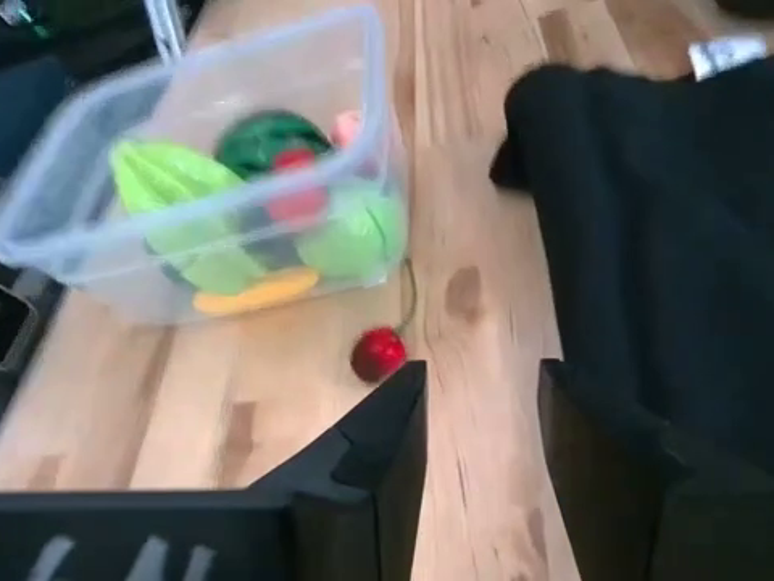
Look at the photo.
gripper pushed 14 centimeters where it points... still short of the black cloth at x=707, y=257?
Nope.
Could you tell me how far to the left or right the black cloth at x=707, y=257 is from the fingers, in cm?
Maybe 9.0 centimeters to the right.
